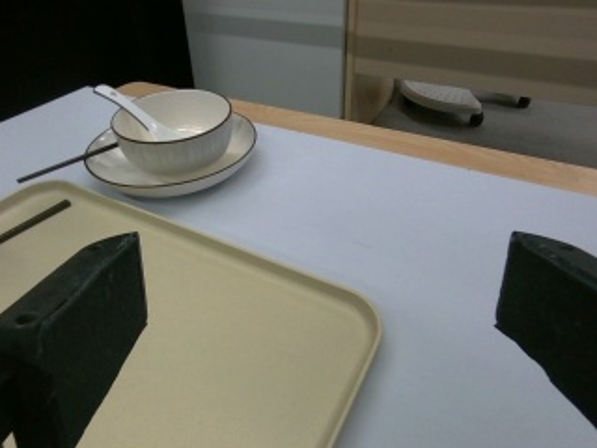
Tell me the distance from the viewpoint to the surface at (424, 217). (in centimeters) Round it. 37 centimeters.
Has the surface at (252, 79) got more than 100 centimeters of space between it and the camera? Yes.
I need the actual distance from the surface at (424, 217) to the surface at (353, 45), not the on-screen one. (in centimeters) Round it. 122 centimeters.
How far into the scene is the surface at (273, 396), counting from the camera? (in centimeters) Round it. 23 centimeters.
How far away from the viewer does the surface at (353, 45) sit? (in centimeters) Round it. 141 centimeters.
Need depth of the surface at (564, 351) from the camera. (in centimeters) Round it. 8 centimeters.
